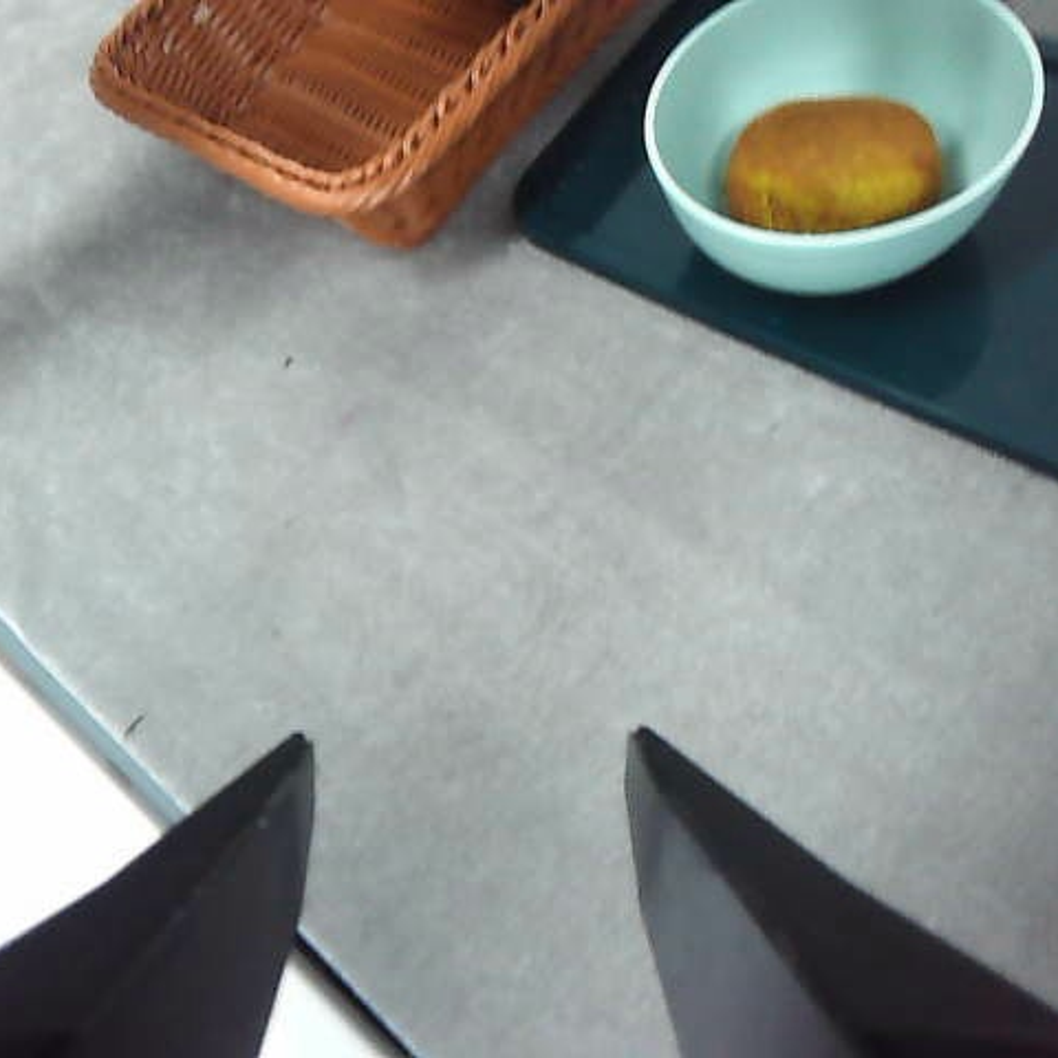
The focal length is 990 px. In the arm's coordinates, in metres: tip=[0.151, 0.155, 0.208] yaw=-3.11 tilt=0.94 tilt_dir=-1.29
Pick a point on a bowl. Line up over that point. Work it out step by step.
Bowl: at (823, 263)
Where the gripper would land: (677, 955)
Gap right in the image ≈ 0.072 m
Gap up in the image ≈ 0.193 m
Image right, in the arm's axes = (cos(yaw), sin(yaw)) = (cos(-3.11), sin(-3.11)) = (-1.000, -0.032)
Image up, in the arm's axes = (-sin(yaw), cos(yaw)) = (0.032, -1.000)
Move = gap right · image right + gap up · image up = 0.072 · (-1.000, -0.032) + 0.193 · (0.032, -1.000) = (-0.066, -0.195) m
Goal = tip + move = (0.151, 0.155) + (-0.066, -0.195) = (0.085, -0.040) m
Length of the move = √((-0.066)² + (-0.195)²) = 0.206 m
Lined up to begin with (within 0.02 m)? 0.206 ≥ 0.02, so no
